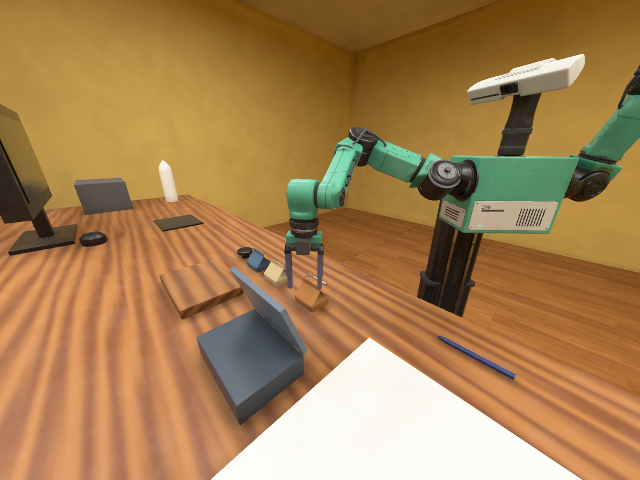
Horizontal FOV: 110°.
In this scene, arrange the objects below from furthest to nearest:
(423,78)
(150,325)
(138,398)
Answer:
(423,78)
(150,325)
(138,398)

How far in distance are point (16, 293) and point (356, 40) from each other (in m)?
5.48

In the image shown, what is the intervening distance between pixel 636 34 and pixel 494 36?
4.536 feet

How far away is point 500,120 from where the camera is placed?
3377mm

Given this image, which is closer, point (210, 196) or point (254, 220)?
point (210, 196)

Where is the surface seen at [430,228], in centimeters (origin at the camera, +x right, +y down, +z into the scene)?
(213.2, -22.2, 437.5)

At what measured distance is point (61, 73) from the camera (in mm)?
2273

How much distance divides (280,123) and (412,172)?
400.3 cm

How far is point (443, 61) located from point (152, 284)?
4964 millimetres

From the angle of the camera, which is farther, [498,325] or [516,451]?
[498,325]

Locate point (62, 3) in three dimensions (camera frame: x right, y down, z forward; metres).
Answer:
(-2.463, -2.262, 2.169)

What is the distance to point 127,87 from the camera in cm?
261.6

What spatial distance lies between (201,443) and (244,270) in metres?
0.56

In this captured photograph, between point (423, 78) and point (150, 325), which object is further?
point (423, 78)

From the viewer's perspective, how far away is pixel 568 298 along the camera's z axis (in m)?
2.30

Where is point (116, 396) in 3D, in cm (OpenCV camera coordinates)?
(-38.0, 29.3, 42.4)

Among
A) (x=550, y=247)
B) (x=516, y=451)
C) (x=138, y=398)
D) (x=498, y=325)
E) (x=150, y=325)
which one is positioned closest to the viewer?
(x=516, y=451)

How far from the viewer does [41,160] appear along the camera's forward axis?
91.83 inches

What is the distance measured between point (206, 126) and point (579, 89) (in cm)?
485.1

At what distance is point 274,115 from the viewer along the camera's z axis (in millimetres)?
3923

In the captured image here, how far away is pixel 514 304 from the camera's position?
220.5 cm

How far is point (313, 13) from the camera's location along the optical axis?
3.40 m

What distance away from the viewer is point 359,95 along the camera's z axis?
4.92 meters
